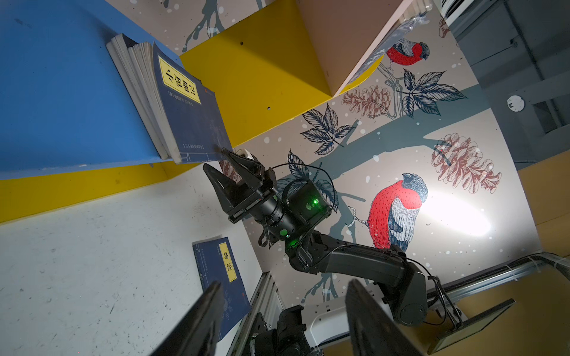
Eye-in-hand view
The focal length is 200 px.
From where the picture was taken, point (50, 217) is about 236 mm away.
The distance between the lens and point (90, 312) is 236 mm.
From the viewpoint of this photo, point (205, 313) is 73 mm away.
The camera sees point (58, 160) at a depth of 138 mm.
